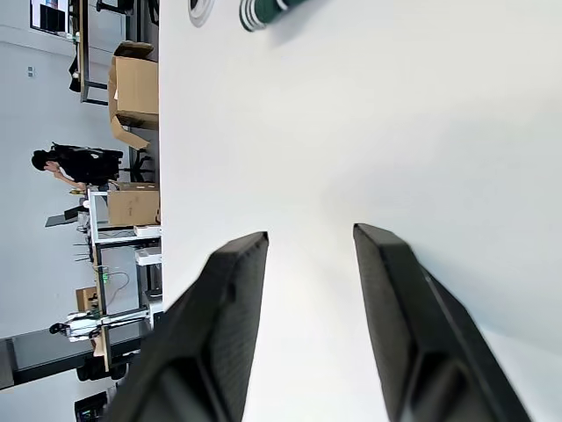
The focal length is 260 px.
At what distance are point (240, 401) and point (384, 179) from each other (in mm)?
85

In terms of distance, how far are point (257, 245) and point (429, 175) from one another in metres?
0.061

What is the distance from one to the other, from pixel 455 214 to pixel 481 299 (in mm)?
26

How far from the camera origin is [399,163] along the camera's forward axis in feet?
0.313

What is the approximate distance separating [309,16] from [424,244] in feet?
0.388

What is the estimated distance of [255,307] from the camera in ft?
0.270

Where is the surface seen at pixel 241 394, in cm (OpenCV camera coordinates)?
(-1.3, 4.5, 7.2)

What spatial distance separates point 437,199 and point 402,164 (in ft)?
0.057

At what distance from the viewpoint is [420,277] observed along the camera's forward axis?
6.5 cm

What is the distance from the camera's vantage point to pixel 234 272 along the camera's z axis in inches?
2.68

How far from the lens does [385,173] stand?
0.324 feet

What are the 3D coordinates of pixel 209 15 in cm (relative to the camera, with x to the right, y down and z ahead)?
(-6.4, -16.6, 21.0)

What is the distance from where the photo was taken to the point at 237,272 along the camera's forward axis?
0.069m

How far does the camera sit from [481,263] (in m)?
0.077

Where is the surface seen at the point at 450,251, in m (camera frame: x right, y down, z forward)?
(0.049, 0.008, 0.082)

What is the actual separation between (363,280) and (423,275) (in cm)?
2.6

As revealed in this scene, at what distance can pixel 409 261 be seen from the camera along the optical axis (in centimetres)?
6.9

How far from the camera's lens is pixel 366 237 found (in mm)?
83
